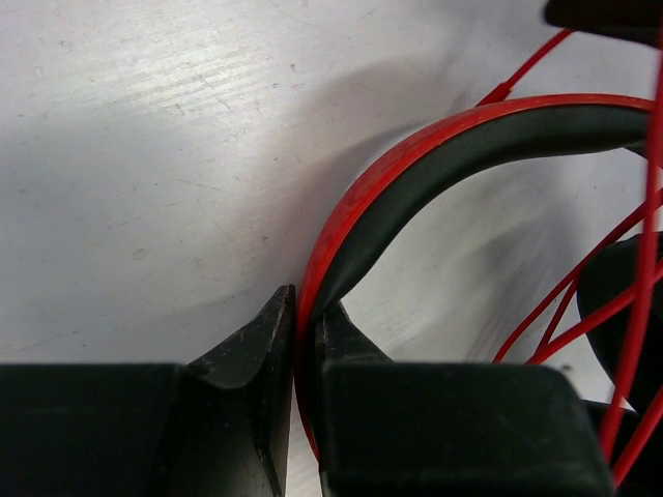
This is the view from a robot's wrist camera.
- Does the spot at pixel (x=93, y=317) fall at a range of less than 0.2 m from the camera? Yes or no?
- Yes.
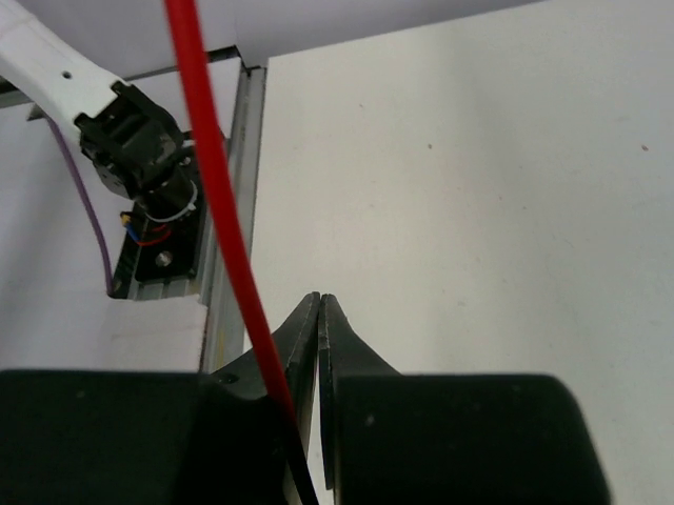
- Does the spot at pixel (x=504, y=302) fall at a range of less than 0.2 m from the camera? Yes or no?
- No.
